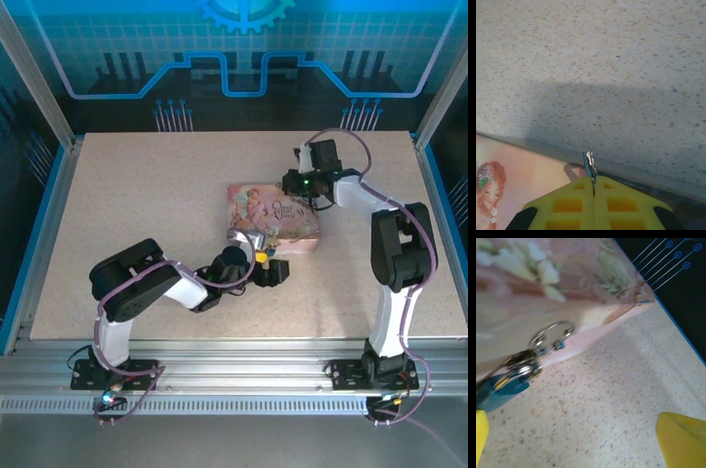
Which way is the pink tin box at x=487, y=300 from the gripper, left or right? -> Left, no doubt.
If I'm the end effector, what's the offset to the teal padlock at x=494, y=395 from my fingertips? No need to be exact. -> Roughly 4cm to the left, 2cm up and 0cm back.
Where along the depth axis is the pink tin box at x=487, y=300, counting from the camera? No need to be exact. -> Depth: 5cm.
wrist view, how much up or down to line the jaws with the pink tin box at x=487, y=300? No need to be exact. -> Jog 6cm up.
